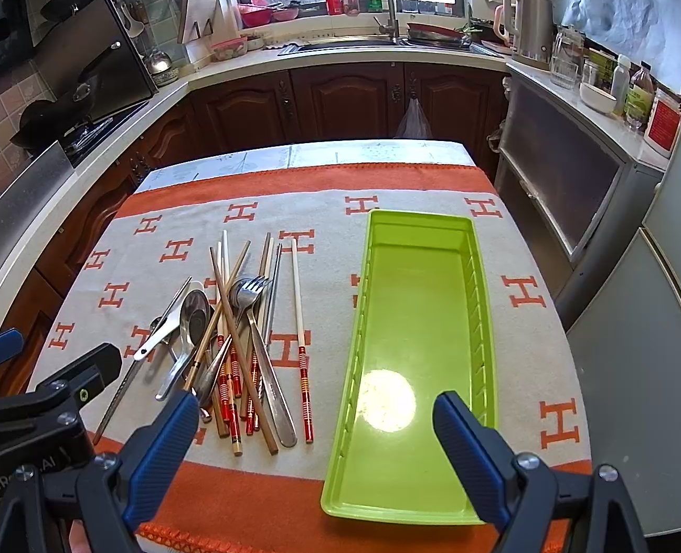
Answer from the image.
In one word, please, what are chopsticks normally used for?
Eating
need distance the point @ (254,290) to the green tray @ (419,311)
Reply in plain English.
Around 17.1 cm, point to point.
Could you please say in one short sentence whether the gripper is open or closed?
The gripper is open.
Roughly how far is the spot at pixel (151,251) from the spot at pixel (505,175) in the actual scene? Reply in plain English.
About 112.2 cm apart.
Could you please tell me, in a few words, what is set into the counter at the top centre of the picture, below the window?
A kitchen sink
